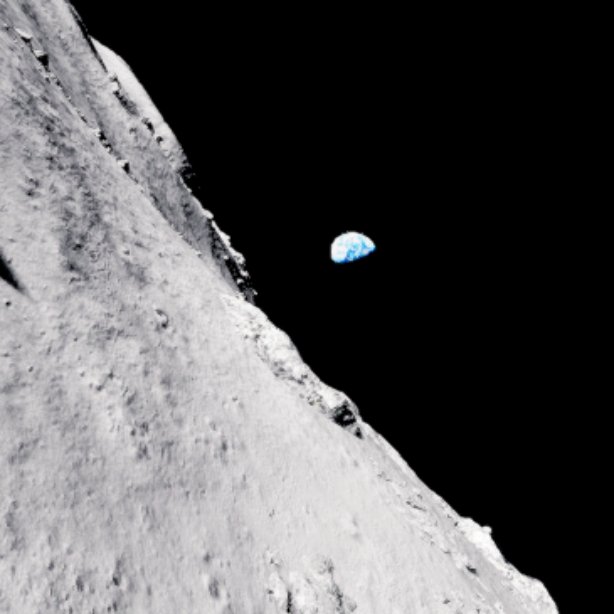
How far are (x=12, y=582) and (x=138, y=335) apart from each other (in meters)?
14.7

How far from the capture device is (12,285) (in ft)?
56.8

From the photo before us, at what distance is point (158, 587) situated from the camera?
43.0 feet

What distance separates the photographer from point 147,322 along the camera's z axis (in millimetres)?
25660

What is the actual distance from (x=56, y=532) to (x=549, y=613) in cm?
4338

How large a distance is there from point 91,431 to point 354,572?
43.8 ft

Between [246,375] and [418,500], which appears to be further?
[418,500]

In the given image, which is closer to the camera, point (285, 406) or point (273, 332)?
point (285, 406)

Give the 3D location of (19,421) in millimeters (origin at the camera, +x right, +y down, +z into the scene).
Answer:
(-6677, 2717, 13153)

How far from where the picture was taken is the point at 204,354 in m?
29.4

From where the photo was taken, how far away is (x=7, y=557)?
391 inches

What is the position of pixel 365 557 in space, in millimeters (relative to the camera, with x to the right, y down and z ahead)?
(2796, 11746, 24528)

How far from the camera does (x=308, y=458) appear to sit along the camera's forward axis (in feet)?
96.3

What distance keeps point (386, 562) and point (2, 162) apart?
951 inches

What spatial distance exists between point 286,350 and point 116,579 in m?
26.8

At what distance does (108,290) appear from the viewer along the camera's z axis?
24.1 metres

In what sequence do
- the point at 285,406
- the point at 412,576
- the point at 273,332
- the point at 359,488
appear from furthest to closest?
the point at 273,332, the point at 285,406, the point at 359,488, the point at 412,576

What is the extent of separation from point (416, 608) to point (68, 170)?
2850cm

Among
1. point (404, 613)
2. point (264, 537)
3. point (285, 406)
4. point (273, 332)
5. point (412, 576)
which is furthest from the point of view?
point (273, 332)

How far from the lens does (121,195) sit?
4242 cm

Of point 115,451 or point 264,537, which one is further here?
point 264,537

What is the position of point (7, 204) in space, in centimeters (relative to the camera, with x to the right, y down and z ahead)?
(-1068, -363, 2060)

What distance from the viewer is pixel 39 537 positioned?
36.0ft
